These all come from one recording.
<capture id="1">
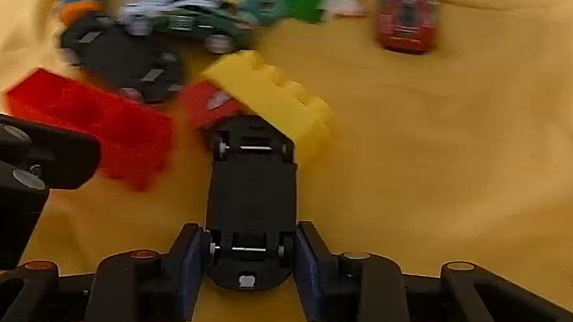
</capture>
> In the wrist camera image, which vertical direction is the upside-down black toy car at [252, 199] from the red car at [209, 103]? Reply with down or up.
down
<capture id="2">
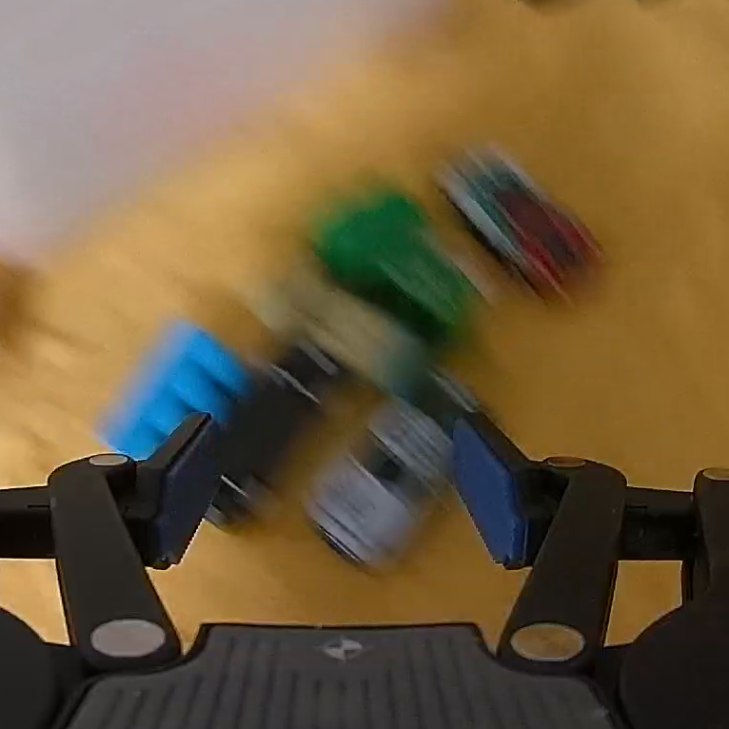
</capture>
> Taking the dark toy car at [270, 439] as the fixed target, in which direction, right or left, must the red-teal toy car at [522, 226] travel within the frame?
left
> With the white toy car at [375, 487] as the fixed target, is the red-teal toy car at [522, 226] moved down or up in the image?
down
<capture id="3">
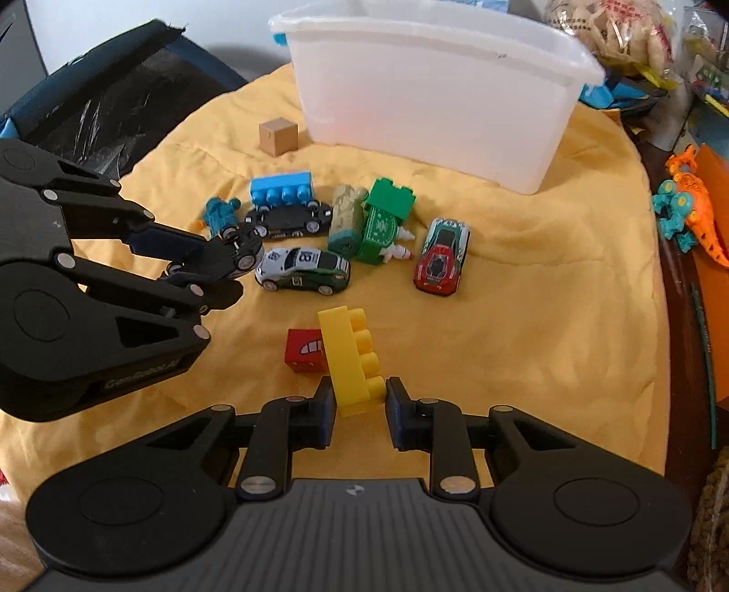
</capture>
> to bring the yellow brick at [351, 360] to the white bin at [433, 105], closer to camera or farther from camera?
farther
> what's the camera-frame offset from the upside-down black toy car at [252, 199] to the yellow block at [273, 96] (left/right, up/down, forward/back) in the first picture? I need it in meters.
0.008 right, 0.031 up and 0.036 forward
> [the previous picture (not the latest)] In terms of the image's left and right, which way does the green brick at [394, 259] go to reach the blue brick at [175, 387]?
left
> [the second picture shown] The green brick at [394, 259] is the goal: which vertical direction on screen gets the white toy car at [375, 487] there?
up
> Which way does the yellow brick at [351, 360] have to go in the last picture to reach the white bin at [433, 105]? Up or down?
up
